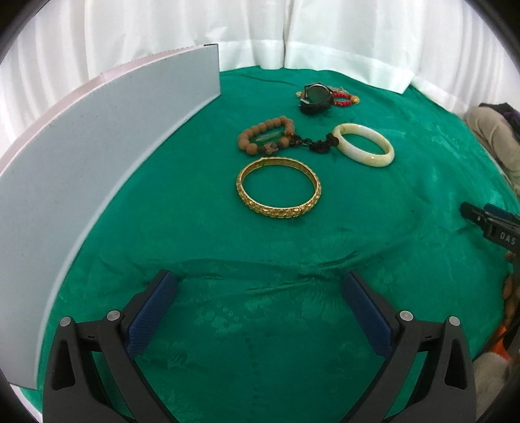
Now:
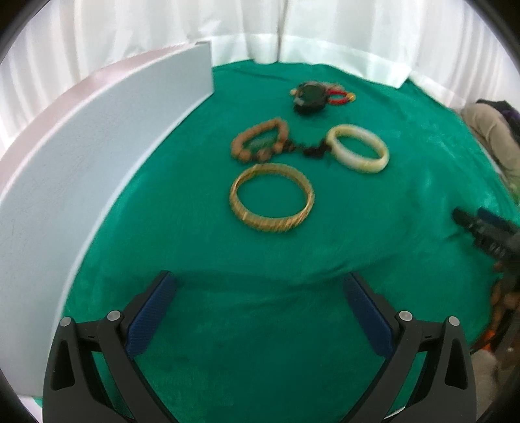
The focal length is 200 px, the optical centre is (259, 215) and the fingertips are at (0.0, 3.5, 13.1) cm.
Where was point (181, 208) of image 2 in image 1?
[186, 197]
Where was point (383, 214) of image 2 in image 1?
[391, 205]
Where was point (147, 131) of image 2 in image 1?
[151, 128]
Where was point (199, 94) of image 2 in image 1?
[206, 95]
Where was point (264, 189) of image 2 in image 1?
[270, 178]
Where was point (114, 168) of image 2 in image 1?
[117, 161]
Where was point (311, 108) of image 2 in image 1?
[316, 108]
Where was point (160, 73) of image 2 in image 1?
[167, 71]
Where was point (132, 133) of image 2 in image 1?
[137, 128]
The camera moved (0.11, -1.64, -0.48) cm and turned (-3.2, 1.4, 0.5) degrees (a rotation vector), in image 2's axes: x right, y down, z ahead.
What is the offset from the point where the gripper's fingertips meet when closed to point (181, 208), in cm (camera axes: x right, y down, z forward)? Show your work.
In image 1: (186, 197)
Lens distortion: small
Without the rotation = (186, 197) rotated by (3.2, -1.4, -0.5) degrees = (180, 186)
Shift in y = 186 - 208 = -22 px
Pixels from centre = 186 - 215 = -29 px
Depth = (focal length * move down - pixels from centre * move ahead) / shift = (200 * (-1.64) - (-29) * (-0.48)) / (-22) = (-328 - 13.92) / (-22) = -341.92 / (-22) = 15.5 cm
Right of the camera: about -6.4 cm
Down from the camera: about -0.6 cm
Offset = (right, down, depth) - fingertips = (-6.4, -0.6, 15.5) - (0.0, 3.5, 13.1) = (-6.4, -4.1, 2.4) cm
Is that point where the fingertips would close? no
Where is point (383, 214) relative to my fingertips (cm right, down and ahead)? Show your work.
In image 1: (391, 205)
Lens distortion: large, but it has little effect on this depth
Without the rotation = (391, 205) rotated by (3.2, -1.4, -0.5) degrees = (385, 193)
Shift in y = 193 - 214 = -21 px
Pixels from centre = 193 - 215 = -22 px
Depth = (focal length * move down - pixels from centre * move ahead) / shift = (200 * (-1.64) - (-22) * (-0.48)) / (-21) = (-328 - 10.56) / (-21) = -338.56 / (-21) = 16.1 cm
Right of the camera: about 11.7 cm
Down from the camera: about -0.1 cm
Offset = (right, down, depth) - fingertips = (11.7, -0.1, 16.1) - (0.0, 3.5, 13.1) = (11.7, -3.6, 3.0) cm
Is that point where the fingertips would close? no
